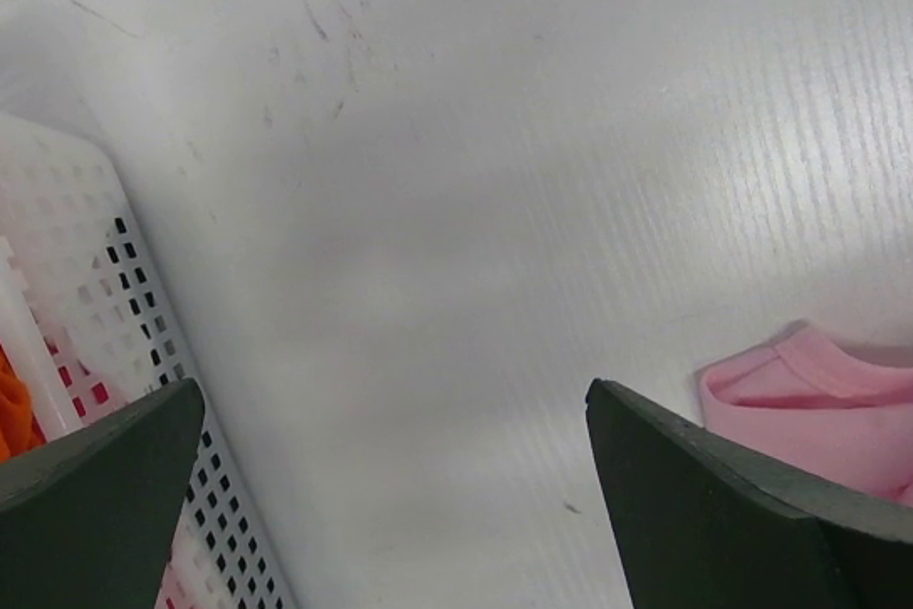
In a 1x2 grid whose cells are indexed by increasing x, which cell contains the white perforated basket near 31,200, column 1 or column 0?

Column 0

To slide the white perforated basket near 31,200 away from the centre of the photo, which side of it should I push, right or left?

Right

